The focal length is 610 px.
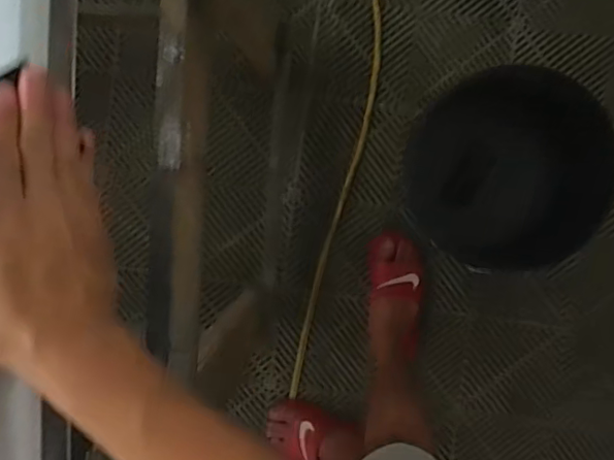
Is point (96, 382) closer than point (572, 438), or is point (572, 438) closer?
point (96, 382)

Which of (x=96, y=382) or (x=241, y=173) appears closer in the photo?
(x=96, y=382)

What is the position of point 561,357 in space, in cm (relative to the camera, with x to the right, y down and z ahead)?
(48.3, 24.2, 113.7)

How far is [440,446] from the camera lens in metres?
1.193

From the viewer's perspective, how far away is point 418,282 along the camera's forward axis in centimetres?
113.9

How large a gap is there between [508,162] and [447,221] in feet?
0.526

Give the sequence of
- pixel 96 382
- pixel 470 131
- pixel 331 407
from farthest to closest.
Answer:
pixel 331 407 → pixel 470 131 → pixel 96 382

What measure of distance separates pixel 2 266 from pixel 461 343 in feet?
3.282

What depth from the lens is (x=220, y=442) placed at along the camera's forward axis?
13.17 inches

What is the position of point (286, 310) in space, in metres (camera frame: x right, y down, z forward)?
(-0.041, 0.162, 1.232)

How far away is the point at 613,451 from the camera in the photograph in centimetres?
104.3

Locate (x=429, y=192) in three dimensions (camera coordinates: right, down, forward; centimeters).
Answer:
(23.3, -7.2, 115.3)

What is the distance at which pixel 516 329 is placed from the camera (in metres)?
1.167

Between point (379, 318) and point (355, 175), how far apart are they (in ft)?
0.922

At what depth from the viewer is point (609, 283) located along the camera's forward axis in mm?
1184

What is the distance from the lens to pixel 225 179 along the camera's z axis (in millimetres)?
1202

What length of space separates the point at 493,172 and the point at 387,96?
0.877 feet

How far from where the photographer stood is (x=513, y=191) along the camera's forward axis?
3.499 feet

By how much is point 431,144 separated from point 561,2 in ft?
1.248

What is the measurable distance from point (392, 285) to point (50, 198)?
2.812ft

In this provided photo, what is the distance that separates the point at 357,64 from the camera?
1.192m

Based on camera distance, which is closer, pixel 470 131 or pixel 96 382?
pixel 96 382

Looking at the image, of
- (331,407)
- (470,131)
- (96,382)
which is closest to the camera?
(96,382)
